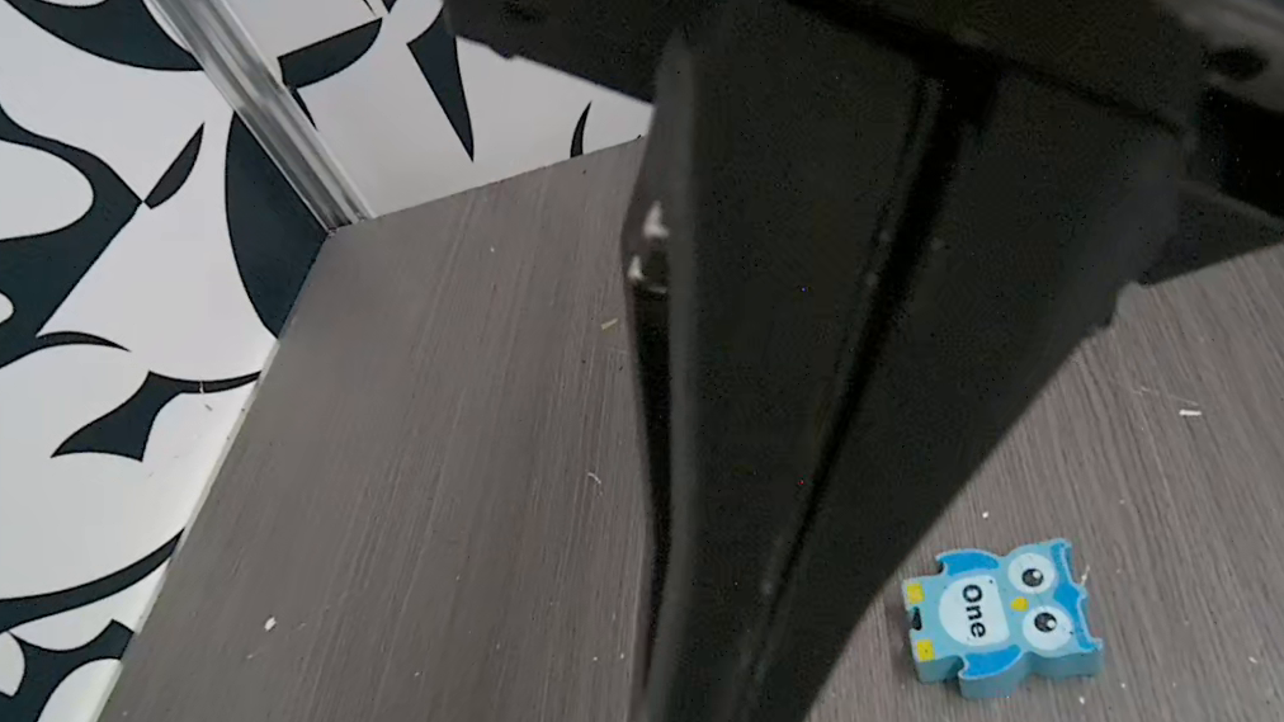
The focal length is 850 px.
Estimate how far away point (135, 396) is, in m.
0.607
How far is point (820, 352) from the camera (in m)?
0.075
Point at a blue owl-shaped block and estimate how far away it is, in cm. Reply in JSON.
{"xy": [994, 614], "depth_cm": 34.0}
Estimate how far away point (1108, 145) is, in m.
0.072
